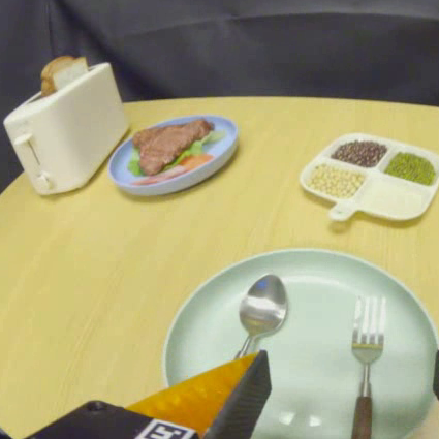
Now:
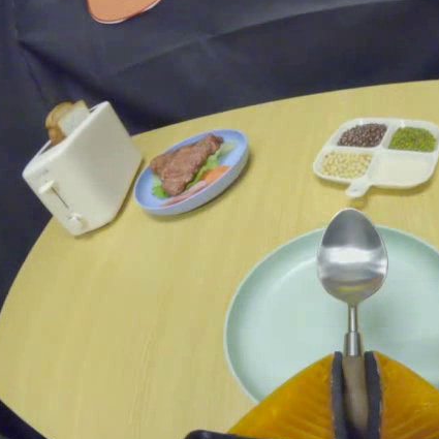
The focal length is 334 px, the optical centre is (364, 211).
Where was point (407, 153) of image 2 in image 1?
[403, 181]
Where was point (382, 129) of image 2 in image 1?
[382, 150]
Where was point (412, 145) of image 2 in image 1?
[410, 173]
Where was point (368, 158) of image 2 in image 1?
[360, 179]
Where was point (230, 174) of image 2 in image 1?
[212, 165]
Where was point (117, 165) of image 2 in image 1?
[100, 131]
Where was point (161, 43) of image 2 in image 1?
[181, 15]
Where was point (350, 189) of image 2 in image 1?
[334, 209]
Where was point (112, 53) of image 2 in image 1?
[130, 15]
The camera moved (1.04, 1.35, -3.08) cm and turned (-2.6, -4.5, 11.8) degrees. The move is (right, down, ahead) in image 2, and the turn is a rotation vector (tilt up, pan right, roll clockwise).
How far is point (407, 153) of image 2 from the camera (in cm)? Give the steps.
Same point in image 1: (403, 181)
Lens distortion: too large to triangulate
Depth: about 42.4 cm
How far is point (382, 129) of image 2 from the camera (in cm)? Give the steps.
Same point in image 1: (382, 150)
Lens distortion: too large to triangulate
Depth: about 48.5 cm
